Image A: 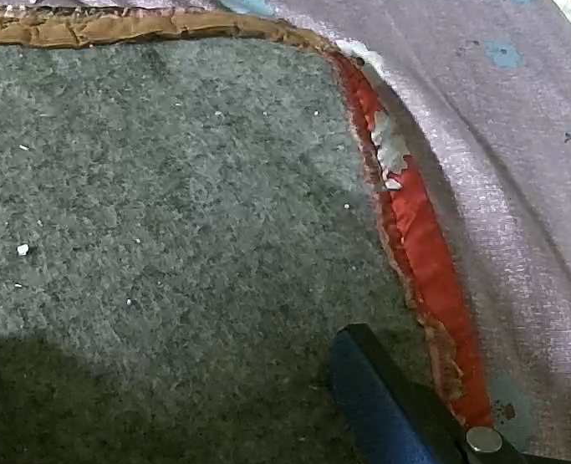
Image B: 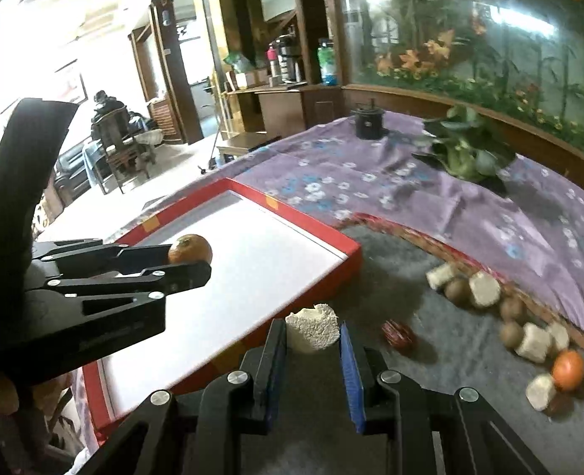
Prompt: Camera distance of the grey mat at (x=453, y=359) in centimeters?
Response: 15.1 cm

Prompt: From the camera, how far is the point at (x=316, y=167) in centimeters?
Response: 42.3 cm

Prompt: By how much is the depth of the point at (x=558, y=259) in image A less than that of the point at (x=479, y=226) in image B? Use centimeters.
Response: 9.5 cm

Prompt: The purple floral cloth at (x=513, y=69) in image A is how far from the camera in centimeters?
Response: 22.3 cm

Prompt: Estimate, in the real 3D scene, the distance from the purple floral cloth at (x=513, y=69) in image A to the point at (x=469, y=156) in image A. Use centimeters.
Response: 8.5 cm

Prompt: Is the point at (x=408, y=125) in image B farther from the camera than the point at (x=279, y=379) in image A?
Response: Yes

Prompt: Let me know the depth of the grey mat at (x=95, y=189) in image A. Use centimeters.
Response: 13.4 cm

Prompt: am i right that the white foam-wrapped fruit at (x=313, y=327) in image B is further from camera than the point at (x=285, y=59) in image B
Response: No

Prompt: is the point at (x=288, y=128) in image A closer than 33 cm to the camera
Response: Yes

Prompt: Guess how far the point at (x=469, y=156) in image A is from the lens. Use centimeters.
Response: 17.2 cm

